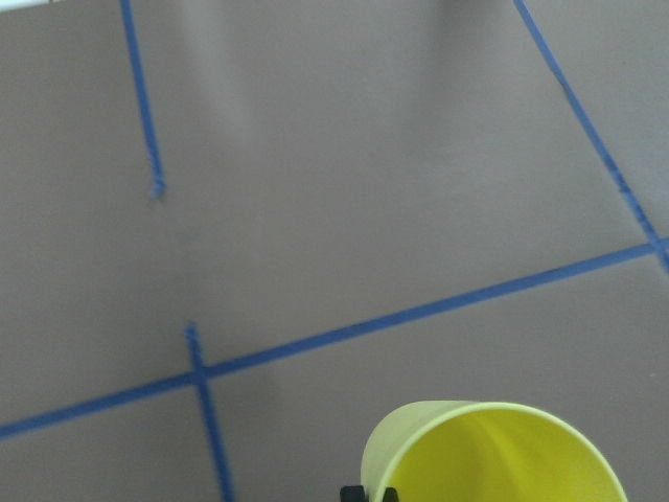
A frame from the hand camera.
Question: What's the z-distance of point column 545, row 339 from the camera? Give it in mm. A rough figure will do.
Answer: Its depth is about 385 mm.

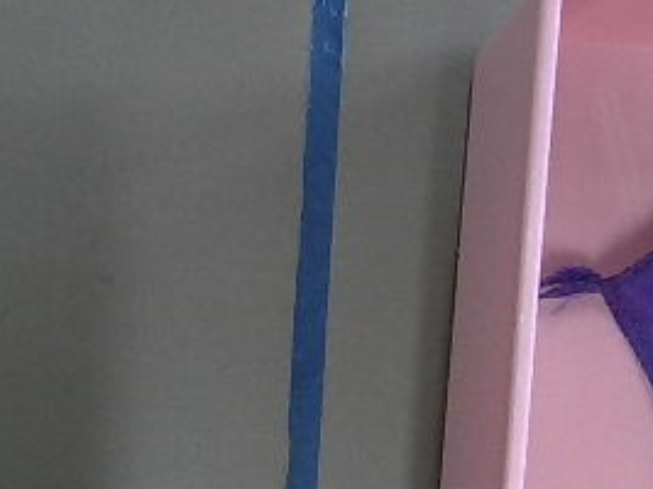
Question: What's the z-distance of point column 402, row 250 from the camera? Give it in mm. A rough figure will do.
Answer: Its depth is about 350 mm.

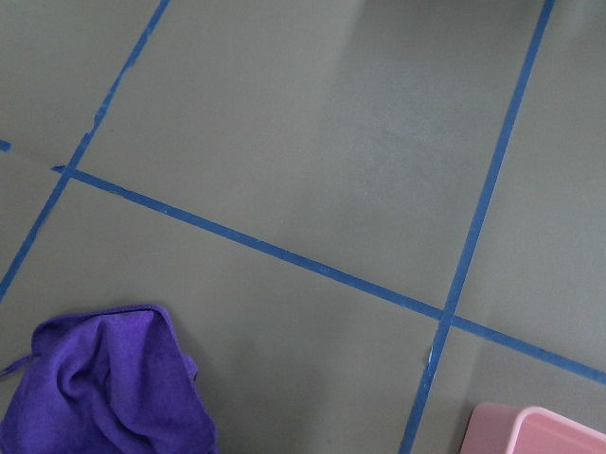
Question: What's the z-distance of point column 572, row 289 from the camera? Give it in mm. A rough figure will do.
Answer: Its depth is about 405 mm.

